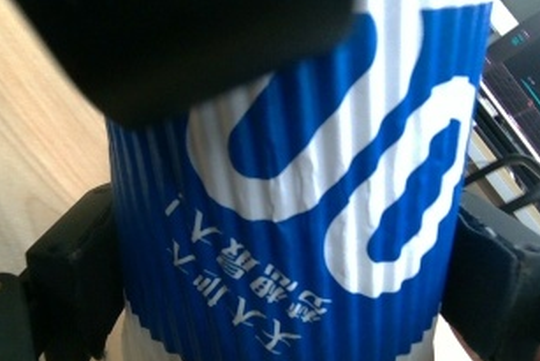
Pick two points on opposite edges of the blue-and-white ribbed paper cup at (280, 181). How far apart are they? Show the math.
Physical size: about 5.4 cm
Endpoints: (113, 181), (458, 181)
Size in pixels = 458 - 113 = 345 px
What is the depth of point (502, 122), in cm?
164.5
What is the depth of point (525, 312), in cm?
6.6
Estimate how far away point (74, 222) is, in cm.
7.2
